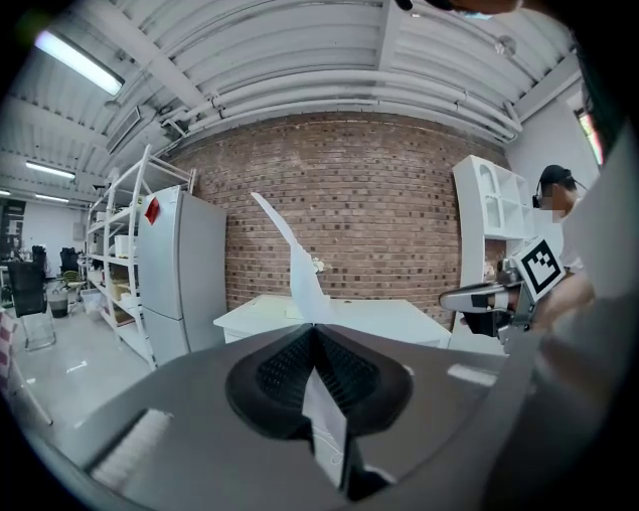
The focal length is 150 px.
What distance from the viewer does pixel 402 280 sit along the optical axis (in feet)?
3.869

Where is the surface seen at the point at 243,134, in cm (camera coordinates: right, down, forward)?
(-84.1, -133.8, 129.1)

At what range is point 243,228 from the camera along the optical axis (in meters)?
1.295

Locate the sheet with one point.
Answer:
(297,266)

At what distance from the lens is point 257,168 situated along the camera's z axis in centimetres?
127.6

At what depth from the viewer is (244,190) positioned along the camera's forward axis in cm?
129.0

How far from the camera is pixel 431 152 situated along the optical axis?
3.703 ft

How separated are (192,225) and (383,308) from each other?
1.453m

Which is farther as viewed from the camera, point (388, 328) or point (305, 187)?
point (305, 187)

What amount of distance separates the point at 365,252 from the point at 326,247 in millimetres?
323

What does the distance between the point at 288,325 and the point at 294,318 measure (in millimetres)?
83

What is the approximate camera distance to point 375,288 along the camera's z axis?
1200 mm

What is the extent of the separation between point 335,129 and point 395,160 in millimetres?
650

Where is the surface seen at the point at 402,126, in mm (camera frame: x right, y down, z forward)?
(850, -1319, 1151)

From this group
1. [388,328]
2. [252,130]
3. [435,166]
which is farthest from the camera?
[252,130]

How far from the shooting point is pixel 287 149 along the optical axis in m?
1.248

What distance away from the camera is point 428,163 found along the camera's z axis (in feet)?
3.725
